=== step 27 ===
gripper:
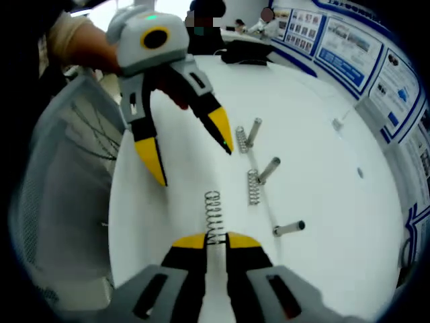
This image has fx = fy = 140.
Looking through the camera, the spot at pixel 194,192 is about 194 mm away.
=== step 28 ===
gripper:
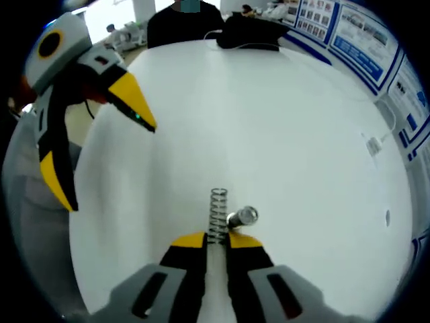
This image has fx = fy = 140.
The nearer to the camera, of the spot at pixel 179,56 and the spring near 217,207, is the spring near 217,207.
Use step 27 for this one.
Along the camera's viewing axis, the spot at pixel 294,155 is 249 mm out.
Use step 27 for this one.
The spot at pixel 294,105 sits 356 mm from the camera.
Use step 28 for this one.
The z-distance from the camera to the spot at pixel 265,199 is 137 mm.
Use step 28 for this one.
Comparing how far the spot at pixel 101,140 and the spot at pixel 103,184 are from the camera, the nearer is the spot at pixel 103,184.
